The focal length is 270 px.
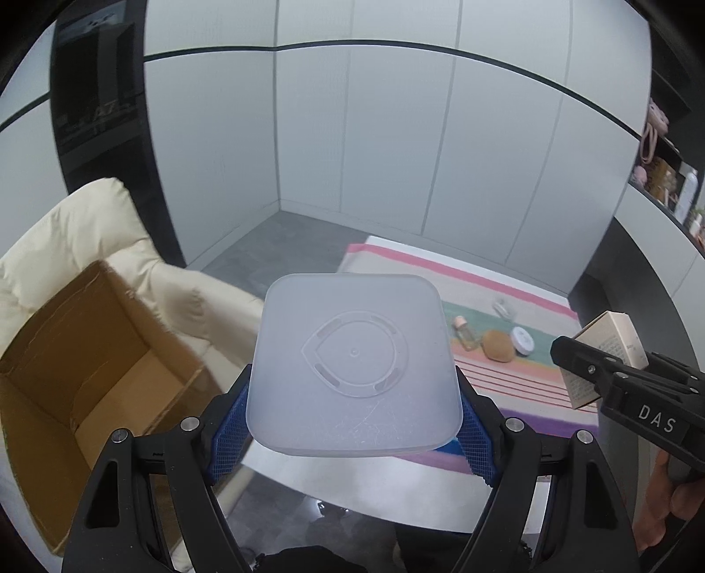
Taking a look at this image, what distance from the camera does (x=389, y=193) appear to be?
4.234 ft

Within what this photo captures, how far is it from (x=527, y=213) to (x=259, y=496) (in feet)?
4.930

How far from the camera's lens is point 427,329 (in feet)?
0.360

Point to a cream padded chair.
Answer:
[88, 221]

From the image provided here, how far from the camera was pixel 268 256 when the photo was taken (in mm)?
1308

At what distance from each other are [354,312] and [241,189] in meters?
1.409

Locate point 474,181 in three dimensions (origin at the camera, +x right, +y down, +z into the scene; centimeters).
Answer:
(56.4, -52.6, 105.5)

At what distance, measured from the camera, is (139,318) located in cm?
27.7

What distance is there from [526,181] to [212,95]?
4.672 feet

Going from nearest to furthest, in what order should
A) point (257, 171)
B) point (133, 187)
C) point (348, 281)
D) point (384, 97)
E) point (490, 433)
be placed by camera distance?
point (490, 433), point (348, 281), point (133, 187), point (384, 97), point (257, 171)

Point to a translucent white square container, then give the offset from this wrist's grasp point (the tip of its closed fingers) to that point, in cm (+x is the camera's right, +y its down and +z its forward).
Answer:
(355,366), offset (0.2, -0.9, -3.0)

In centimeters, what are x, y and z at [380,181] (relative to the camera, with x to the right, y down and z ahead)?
(15.1, -58.2, 126.7)

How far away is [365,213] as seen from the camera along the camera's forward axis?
142.9cm

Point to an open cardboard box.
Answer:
[93, 362]

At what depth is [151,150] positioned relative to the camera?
2.275 feet

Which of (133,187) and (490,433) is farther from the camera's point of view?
(133,187)

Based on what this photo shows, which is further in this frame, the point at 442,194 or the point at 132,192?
the point at 442,194

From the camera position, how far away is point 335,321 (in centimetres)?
11.1

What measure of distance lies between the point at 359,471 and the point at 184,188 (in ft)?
3.873

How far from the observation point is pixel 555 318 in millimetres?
485
